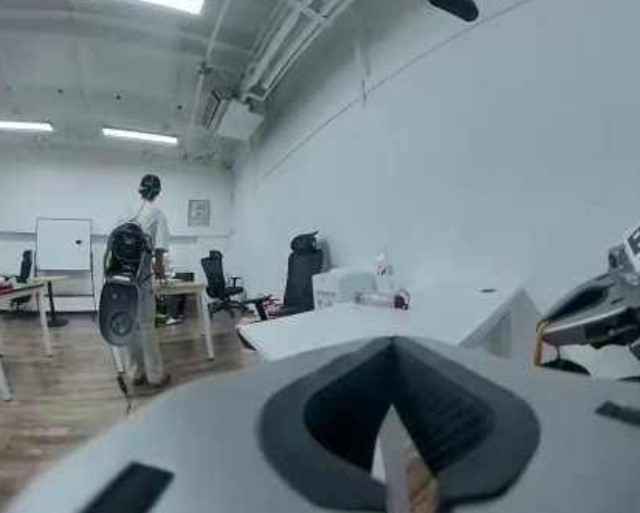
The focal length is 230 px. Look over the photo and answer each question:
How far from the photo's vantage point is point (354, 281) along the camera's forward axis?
1.444m

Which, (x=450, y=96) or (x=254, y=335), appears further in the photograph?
(x=450, y=96)

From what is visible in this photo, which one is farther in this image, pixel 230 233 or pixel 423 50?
pixel 230 233

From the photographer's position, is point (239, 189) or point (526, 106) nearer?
point (526, 106)

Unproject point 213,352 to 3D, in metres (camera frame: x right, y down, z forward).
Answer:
(-1.124, 0.986, 2.404)

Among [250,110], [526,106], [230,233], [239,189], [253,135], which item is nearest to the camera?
[526,106]

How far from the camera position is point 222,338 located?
9.926ft

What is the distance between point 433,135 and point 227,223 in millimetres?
5020

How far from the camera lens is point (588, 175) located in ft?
1.498

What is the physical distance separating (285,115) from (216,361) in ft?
9.455

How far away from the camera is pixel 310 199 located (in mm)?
2212

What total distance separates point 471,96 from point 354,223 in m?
1.124

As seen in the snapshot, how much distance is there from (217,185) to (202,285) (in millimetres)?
3472

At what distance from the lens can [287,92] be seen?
273.9cm

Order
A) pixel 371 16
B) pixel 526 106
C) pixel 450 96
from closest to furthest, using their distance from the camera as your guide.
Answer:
pixel 526 106, pixel 450 96, pixel 371 16

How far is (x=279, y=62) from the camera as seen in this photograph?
1.812 metres

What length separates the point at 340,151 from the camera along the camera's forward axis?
1769 mm

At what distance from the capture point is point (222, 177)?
5.134 m

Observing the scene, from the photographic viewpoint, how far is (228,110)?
2758mm

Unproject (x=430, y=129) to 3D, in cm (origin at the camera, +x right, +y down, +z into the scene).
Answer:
(57.1, -69.7, 105.3)

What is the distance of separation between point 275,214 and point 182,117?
2.687m

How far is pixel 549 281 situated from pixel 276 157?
310.7cm

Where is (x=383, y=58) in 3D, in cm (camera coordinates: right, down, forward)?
(37.8, -144.8, 130.5)
